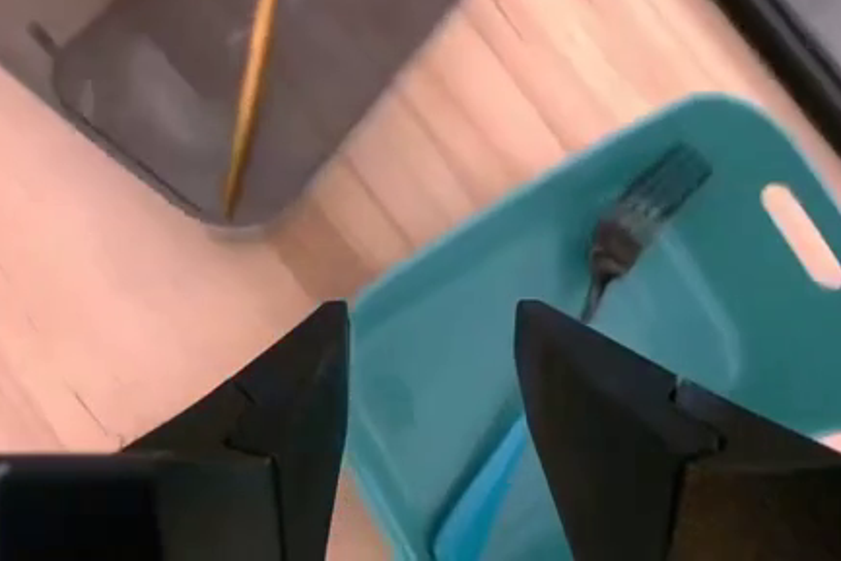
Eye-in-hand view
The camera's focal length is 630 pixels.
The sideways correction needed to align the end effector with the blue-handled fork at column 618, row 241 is 3.7in to the right.
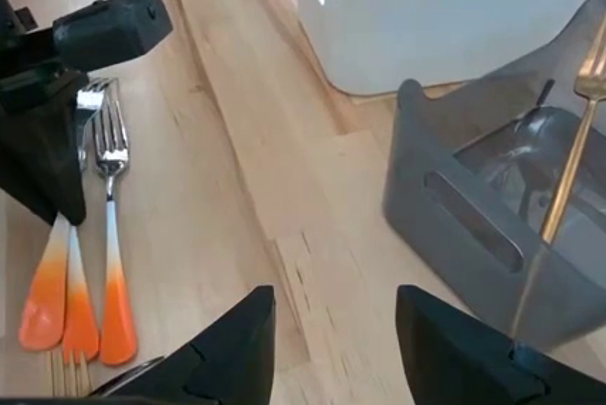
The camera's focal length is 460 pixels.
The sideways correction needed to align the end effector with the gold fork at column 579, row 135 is 5.9in to the right.
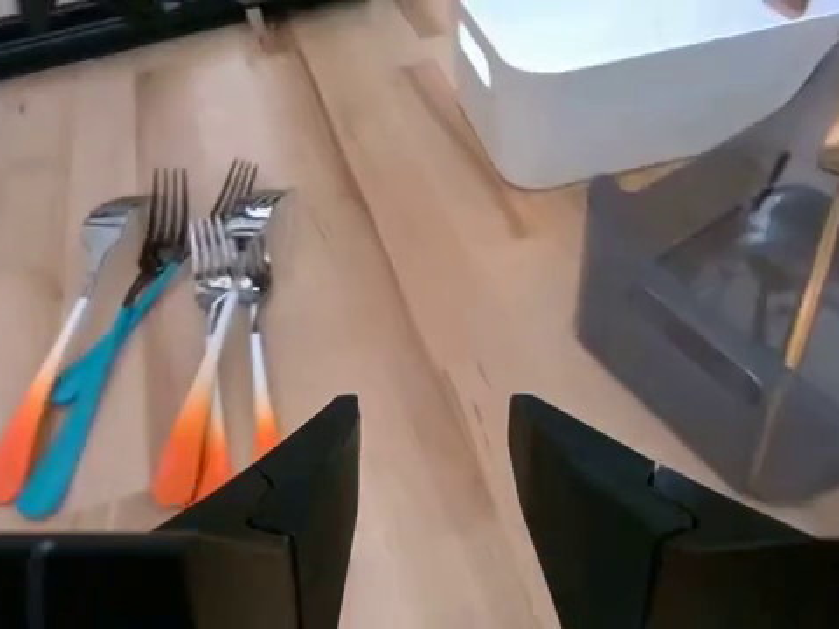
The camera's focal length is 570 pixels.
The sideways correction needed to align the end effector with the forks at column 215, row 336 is 4.0in to the left.
